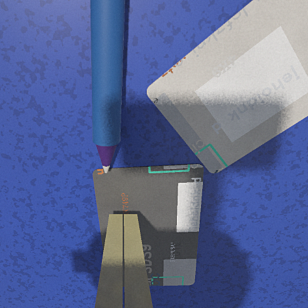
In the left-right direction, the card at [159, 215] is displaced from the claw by 1.9 cm to the right.
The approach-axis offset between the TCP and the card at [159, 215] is 0.5 cm.
